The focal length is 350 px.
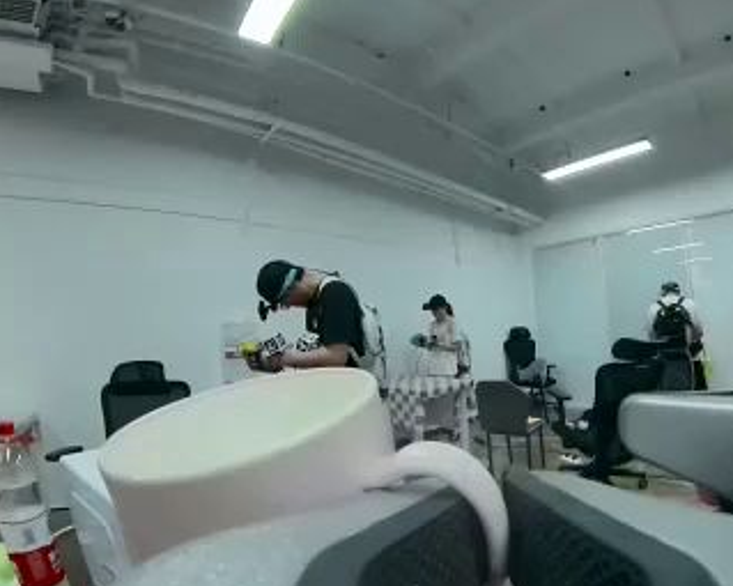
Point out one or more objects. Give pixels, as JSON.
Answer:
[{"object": "cup", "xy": [244, 449]}]

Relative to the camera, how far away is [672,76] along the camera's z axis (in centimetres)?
207.5

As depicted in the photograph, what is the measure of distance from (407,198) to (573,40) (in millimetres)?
2295

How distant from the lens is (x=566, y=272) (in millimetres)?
4053

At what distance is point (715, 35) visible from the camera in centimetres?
159.5

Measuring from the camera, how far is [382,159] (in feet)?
9.556

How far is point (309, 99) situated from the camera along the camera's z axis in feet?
9.530

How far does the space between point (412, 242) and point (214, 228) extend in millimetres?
1920

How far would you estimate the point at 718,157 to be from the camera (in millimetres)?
2386

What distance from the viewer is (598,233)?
12.026ft

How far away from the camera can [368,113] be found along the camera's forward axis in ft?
10.519

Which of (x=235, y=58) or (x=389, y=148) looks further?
(x=389, y=148)

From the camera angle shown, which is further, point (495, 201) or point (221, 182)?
point (495, 201)

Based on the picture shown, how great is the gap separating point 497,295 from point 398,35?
3.214m

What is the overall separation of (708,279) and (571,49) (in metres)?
2.846

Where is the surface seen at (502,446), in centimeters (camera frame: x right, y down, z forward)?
(113.7, 140.1, 277.1)

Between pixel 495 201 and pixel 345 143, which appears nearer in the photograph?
pixel 345 143

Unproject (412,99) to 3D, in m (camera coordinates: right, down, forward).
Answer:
(0.359, -1.927, 3.248)
